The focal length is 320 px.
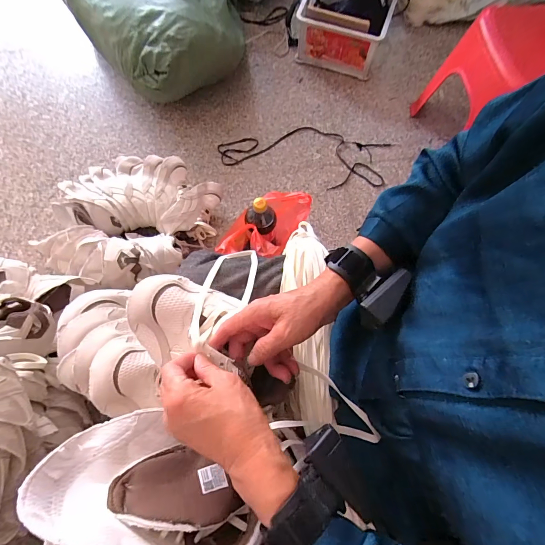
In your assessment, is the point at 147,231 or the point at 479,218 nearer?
the point at 479,218

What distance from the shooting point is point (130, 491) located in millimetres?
288

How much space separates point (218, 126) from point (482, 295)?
1020 mm

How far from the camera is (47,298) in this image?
603 millimetres

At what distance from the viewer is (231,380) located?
29.4 cm

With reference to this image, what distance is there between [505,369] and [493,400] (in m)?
0.022

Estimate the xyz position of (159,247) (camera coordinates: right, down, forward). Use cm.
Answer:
(-28.2, -6.2, 79.9)

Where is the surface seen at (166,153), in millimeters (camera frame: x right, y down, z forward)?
(-342, -383, 1027)

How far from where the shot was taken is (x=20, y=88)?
43.27 inches

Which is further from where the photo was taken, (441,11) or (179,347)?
(441,11)

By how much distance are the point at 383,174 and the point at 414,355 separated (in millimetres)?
884

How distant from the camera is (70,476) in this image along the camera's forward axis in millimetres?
279

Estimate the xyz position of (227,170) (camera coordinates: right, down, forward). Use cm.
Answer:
(-14.1, -32.0, 100.3)

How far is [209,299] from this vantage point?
39.3cm

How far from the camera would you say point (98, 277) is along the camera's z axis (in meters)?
0.756

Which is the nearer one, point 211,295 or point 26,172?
point 211,295

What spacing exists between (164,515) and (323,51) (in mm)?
1309

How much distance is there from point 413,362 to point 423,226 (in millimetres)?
147

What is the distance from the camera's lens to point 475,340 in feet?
0.765

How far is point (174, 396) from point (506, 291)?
268mm

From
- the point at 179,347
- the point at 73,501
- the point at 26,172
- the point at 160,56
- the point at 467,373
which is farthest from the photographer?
the point at 26,172

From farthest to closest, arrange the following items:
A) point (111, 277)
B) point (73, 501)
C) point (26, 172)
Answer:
point (26, 172) → point (111, 277) → point (73, 501)

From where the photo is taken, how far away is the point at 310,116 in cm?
108.6
